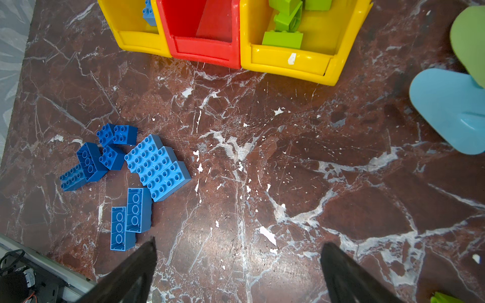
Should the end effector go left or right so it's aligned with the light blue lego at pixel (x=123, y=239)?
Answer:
left
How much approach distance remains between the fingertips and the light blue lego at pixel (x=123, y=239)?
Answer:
5.2 in
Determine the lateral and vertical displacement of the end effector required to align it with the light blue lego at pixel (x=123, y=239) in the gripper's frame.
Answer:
left: 7.2 in, down: 6.2 in
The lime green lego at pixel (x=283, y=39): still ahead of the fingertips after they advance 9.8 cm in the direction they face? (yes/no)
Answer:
yes
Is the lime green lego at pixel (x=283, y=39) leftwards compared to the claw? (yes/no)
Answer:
no
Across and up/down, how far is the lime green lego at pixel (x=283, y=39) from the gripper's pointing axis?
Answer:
right: 2.4 in, up: 4.3 in
